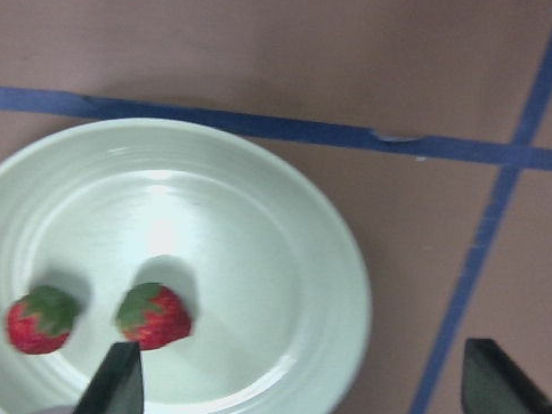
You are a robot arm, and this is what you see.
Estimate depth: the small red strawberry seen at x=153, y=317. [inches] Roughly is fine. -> ~10 inches.
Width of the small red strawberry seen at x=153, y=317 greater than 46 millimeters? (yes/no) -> No.
